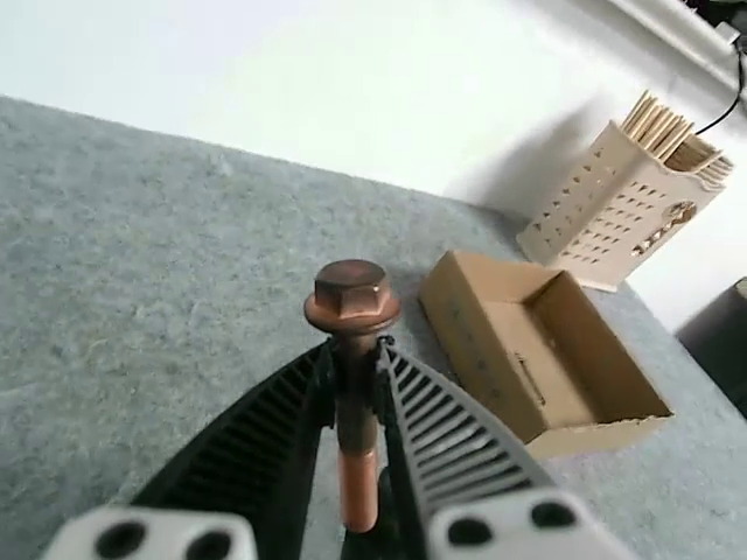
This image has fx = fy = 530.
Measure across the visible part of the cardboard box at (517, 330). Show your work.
Real size ≈ 17.9 cm
Opposite edges: (459, 252), (604, 448)
Size in the image = √((604 − 459)² + (448 − 252)²) = 244 px
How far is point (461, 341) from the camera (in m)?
0.38
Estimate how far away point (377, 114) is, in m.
0.48
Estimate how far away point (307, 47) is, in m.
0.41
